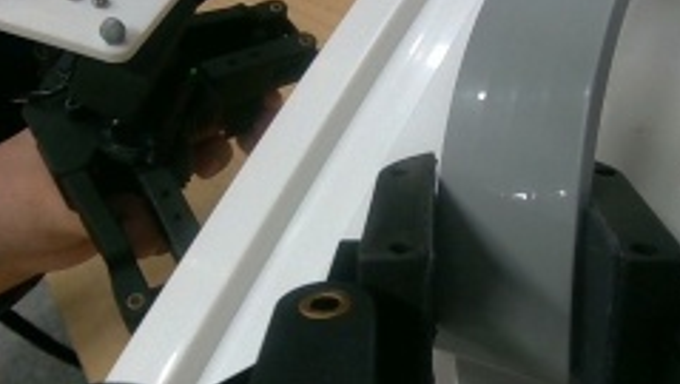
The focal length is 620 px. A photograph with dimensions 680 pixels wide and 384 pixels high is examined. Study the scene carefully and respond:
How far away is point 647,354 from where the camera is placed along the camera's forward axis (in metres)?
0.071

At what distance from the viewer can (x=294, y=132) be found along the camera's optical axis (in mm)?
190

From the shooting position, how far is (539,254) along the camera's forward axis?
0.085m

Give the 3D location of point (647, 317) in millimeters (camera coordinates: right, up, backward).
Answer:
(37, -15, -69)

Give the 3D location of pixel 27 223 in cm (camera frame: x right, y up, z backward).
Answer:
(-12.2, -1.2, -26.6)

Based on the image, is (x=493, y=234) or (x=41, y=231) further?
(x=41, y=231)

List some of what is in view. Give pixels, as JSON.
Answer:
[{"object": "grey curved handle", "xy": [544, 140]}]

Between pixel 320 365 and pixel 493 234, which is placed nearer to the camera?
pixel 320 365

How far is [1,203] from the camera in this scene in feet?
0.868

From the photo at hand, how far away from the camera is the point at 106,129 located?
226 millimetres

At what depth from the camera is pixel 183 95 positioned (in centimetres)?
24.3

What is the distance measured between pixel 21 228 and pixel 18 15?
0.365ft

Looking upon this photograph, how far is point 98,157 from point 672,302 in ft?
0.657

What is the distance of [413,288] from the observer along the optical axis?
2.97 inches

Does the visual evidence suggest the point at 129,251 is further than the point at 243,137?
No

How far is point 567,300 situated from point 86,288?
0.357m

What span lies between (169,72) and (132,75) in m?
0.024

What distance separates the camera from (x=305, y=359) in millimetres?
64
